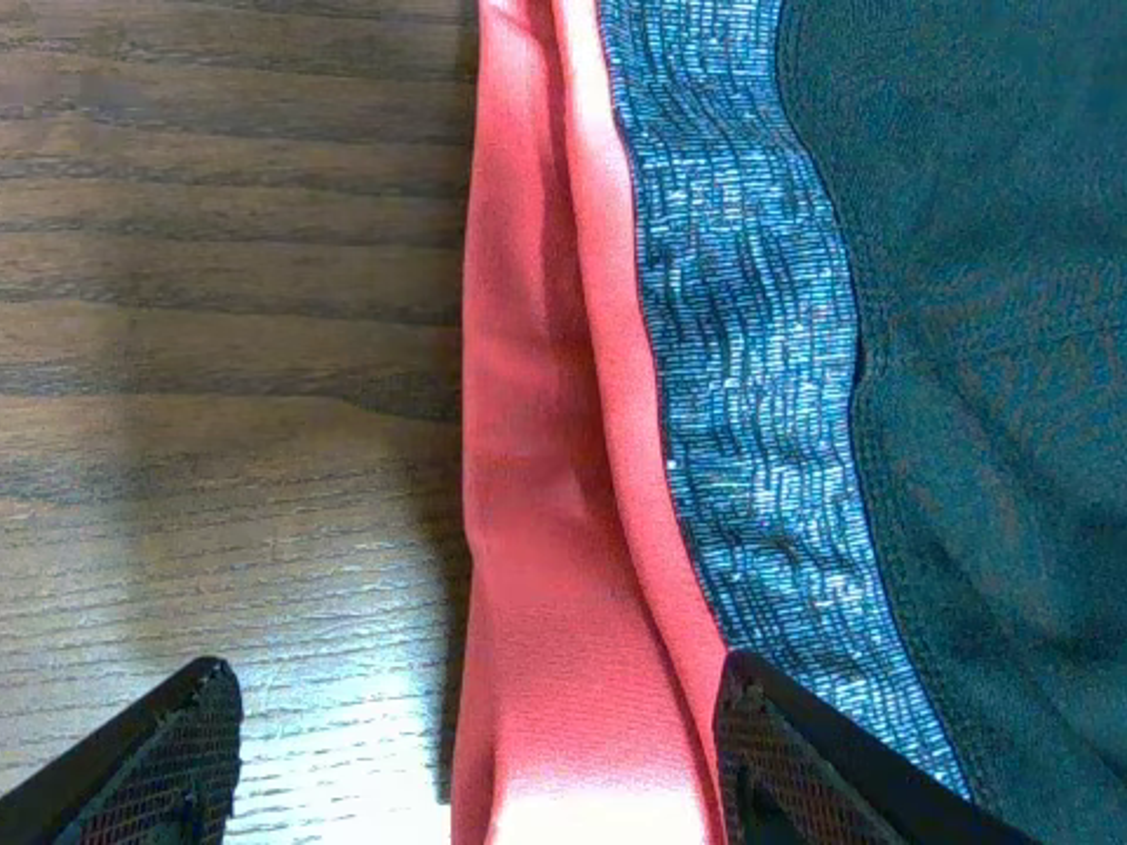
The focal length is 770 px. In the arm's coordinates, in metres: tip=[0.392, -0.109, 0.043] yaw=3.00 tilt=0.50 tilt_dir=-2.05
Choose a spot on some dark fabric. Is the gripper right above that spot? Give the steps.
Dark fabric: pixel (1001, 118)
Spot straight below the gripper: (406, 603)
Error right in the picture ≈ 0.124 m
Error up in the picture ≈ 0.102 m
Picture right, in the arm's axes = (cos(yaw), sin(yaw)) = (cos(3.00), sin(3.00)) = (-0.990, 0.141)
Picture up, in the arm's axes = (-sin(yaw), cos(yaw)) = (-0.141, -0.990)
Move = error right × picture right + error up × picture up = 0.124 × (-0.990, 0.141) + 0.102 × (-0.141, -0.990) = (-0.137, -0.083) m
Goal = tip + move = (0.392, -0.109) + (-0.137, -0.083) = (0.255, -0.192) m
Length of the move = √((-0.137)² + (-0.083)²) = 0.160 m
Lined up (within 0.02 m)? 0.160 ≥ 0.02, so no
